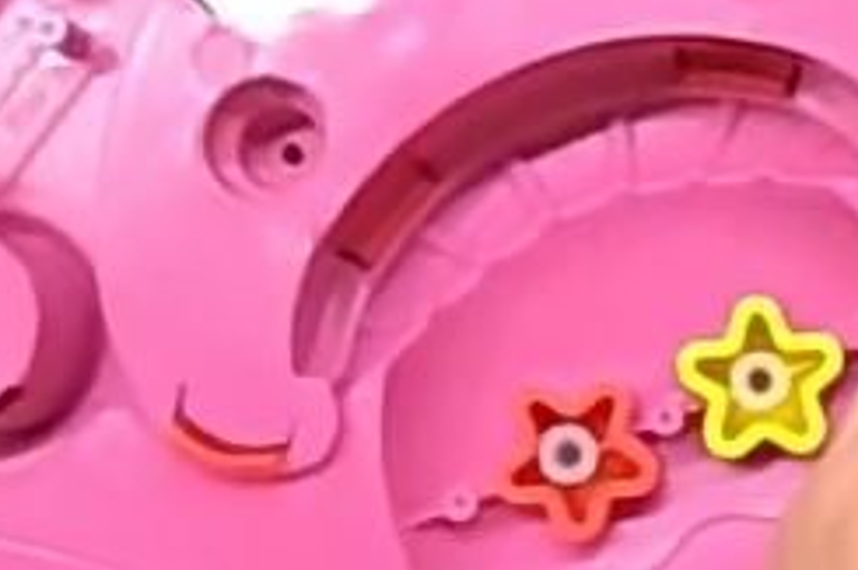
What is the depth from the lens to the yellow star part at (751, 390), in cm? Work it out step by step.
Edge pixels: (675, 372), (846, 372)
Real size across the view ~ 2.9 cm
Apparent size = 846 - 675 = 171 px
Focal length ~ 2110 px
Depth = focal length * real size / apparent size = 2110 * 2.9 / 171 = 35.8 cm
